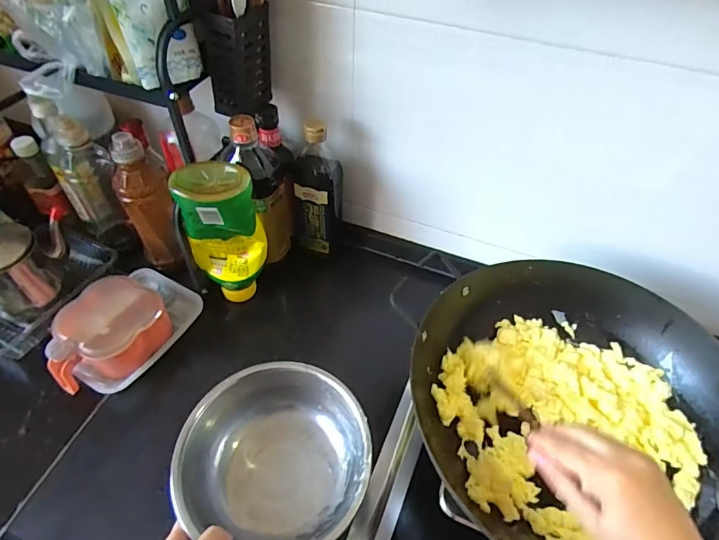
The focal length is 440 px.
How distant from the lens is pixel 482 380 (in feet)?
1.651

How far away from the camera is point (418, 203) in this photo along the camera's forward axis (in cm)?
70.2

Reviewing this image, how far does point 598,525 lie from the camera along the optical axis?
28.5 cm

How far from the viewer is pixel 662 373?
1.639 ft

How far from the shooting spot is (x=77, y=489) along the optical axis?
0.524 metres

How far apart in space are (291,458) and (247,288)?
277 millimetres

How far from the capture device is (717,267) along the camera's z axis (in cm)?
57.2

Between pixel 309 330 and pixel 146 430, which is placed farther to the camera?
pixel 309 330

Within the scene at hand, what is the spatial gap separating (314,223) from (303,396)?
0.268 meters

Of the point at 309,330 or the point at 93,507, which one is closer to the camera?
the point at 93,507

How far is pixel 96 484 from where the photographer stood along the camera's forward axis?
0.528 metres

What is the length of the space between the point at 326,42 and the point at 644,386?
576mm

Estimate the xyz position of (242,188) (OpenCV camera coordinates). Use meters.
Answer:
(-0.143, -0.100, 0.538)

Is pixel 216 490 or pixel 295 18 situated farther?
pixel 295 18

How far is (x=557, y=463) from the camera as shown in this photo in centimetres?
31.2

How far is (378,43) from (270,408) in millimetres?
475

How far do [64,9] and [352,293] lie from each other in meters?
0.551

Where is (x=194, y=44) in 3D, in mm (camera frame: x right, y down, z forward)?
(-196, -268, 522)

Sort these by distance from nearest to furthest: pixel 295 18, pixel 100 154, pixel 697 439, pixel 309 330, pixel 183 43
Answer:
pixel 697 439
pixel 183 43
pixel 295 18
pixel 100 154
pixel 309 330

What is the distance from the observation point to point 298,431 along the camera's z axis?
552 millimetres

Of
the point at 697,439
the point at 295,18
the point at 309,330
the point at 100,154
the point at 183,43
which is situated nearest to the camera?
the point at 697,439

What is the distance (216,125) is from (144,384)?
1.285 feet

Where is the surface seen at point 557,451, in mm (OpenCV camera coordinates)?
(141, 130, 313)
